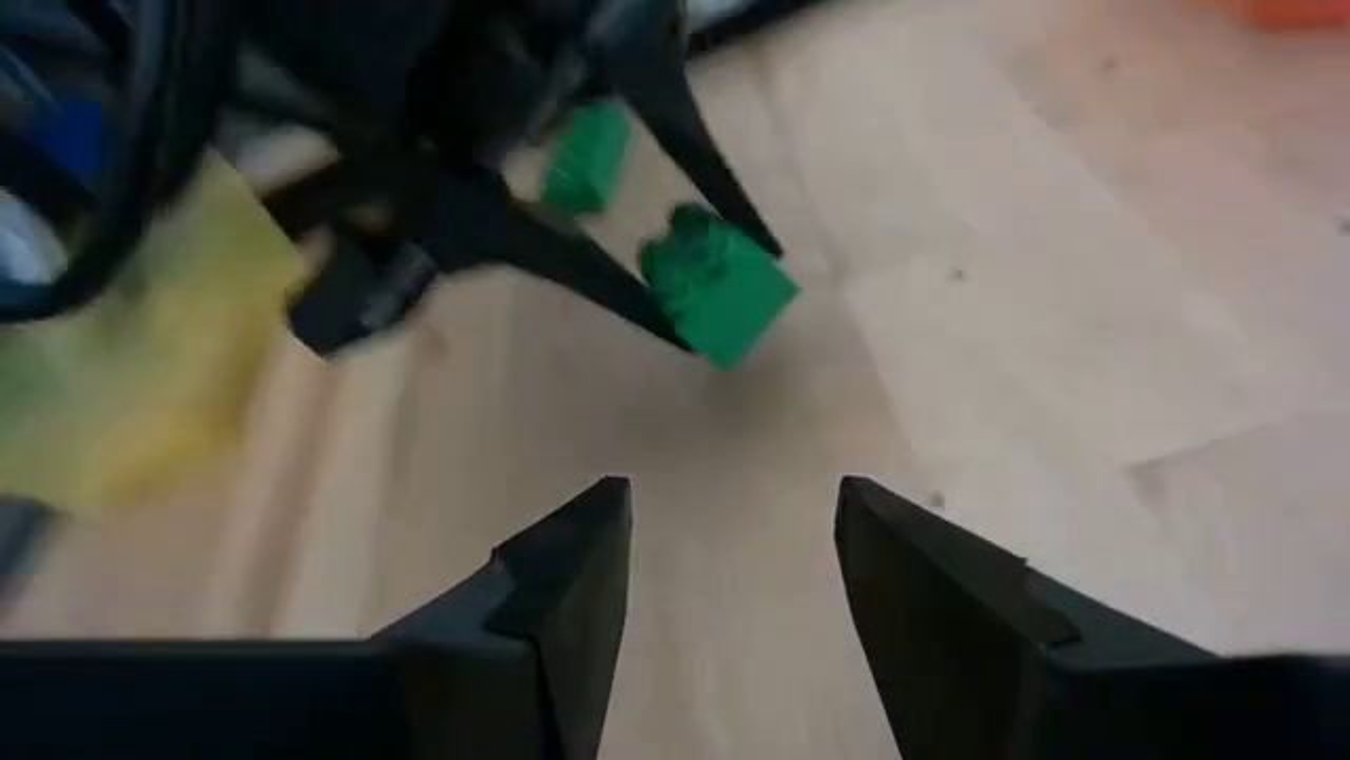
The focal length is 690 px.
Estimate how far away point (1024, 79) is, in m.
0.27
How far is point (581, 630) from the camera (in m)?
0.07
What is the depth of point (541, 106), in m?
0.19
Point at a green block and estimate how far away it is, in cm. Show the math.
Location: (724, 292)
Edges: (676, 326), (747, 237)
Size in the image = sqrt((747 - 676)^2 + (326 - 237)^2) = 114 px
True size ≈ 3.2 cm
Distance from the camera = focal length * true size / size in the image = 690 * 3.2 / 114 = 19.4 cm
